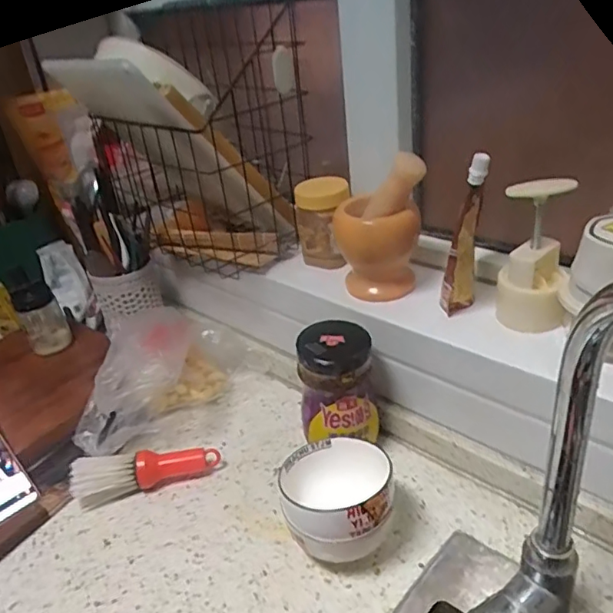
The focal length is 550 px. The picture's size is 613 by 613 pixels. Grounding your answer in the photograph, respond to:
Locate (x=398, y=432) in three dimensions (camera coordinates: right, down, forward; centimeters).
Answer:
(10.9, 15.0, 65.7)

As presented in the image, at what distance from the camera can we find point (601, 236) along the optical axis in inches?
18.98

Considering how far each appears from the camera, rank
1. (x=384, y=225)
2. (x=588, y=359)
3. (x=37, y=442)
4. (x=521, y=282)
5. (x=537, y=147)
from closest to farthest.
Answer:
(x=588, y=359)
(x=521, y=282)
(x=384, y=225)
(x=37, y=442)
(x=537, y=147)

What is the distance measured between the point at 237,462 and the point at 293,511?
18.8 cm

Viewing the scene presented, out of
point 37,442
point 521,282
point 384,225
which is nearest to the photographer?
point 521,282

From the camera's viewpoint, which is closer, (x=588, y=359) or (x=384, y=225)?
(x=588, y=359)

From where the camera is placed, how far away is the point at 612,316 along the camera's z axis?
0.297 m

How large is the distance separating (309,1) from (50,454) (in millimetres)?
664

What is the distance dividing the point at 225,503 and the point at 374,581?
0.184m

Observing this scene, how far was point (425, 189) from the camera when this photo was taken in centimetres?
74.4

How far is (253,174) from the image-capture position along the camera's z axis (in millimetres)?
686

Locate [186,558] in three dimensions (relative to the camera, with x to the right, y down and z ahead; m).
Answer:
(-0.121, 0.254, 0.558)

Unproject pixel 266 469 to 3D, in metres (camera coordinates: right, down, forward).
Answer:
(-0.047, 0.189, 0.641)

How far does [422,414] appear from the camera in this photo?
0.647m

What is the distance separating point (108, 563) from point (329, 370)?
297 millimetres

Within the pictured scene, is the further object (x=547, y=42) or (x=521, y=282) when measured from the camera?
(x=547, y=42)

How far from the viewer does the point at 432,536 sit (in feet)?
1.814

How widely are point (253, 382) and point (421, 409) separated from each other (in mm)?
250

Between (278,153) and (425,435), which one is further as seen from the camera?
(278,153)

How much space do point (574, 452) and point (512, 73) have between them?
53.5 centimetres

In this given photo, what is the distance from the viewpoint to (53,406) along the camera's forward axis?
73.6cm

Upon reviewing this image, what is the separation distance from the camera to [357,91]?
67.9 cm

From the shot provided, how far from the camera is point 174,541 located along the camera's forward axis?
57.6 centimetres
